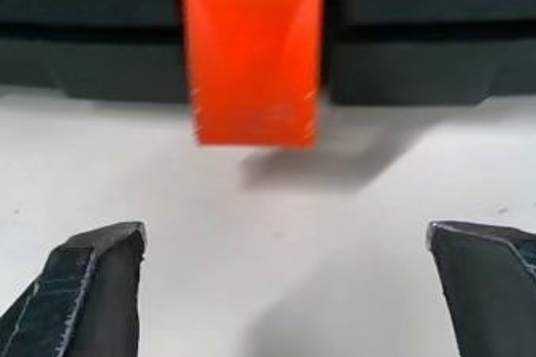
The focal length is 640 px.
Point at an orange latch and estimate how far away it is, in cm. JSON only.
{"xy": [251, 29], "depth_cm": 12.0}
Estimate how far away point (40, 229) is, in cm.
15.3
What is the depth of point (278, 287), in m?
0.140
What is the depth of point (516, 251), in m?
0.079
